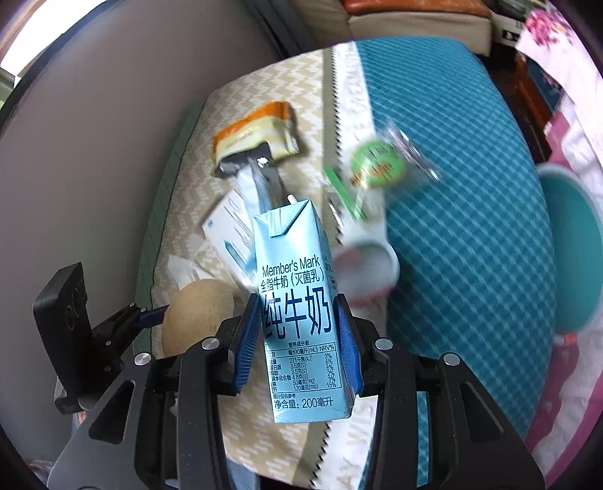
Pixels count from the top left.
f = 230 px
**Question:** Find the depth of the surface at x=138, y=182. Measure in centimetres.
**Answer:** approx. 39.8cm

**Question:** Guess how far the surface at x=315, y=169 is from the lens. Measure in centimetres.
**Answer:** approx. 24.5cm

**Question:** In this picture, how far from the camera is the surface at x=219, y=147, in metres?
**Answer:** approx. 0.287m

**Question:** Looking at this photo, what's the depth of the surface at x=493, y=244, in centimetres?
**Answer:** approx. 14.8cm

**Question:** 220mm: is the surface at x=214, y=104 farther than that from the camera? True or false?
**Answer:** true

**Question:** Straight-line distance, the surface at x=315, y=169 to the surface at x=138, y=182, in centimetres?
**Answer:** approx. 39.3cm

